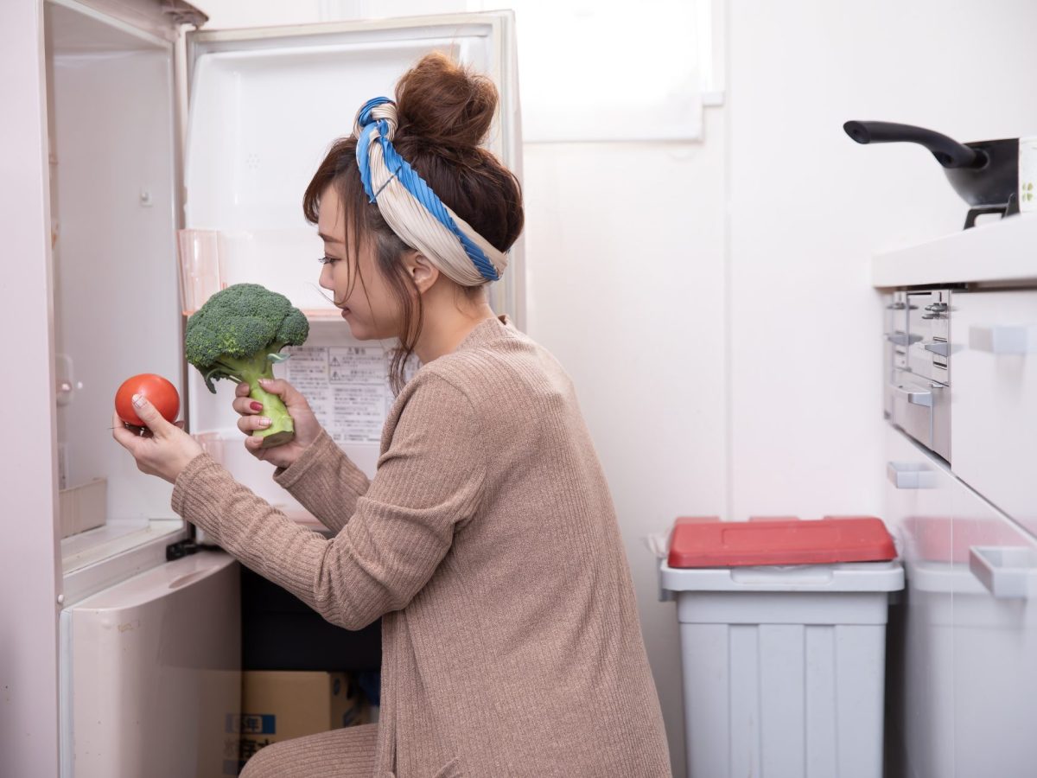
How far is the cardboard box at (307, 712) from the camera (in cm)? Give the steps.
Edge pixels: (239, 754), (376, 707)
Real size ≈ 24.5 cm
Size in pixels = √((376 − 239)² + (754 − 707)²) = 145 px
Focal length ≈ 1020 px
Distance from the camera = focal length × real size ÷ size in pixels = 1020 × 24.5 ÷ 145 = 172.3 cm
